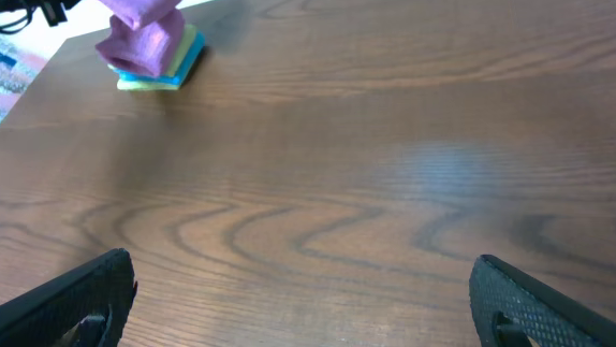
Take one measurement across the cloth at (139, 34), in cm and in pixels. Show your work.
Physical size ~ 12.8 cm
Edges: (110, 21), (174, 51)
Size in the image = sqrt((174 - 110)**2 + (51 - 21)**2) = 71 px
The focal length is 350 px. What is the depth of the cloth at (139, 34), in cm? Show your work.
Distance from the camera = focal length * physical size / size in the image = 350 * 12.8 / 71 = 63.1 cm
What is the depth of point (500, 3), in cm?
49.9
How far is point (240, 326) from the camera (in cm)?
37.9
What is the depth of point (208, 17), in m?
0.792
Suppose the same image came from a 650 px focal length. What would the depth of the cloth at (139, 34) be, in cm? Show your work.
Distance from the camera = focal length * physical size / size in the image = 650 * 12.8 / 71 = 117.2 cm
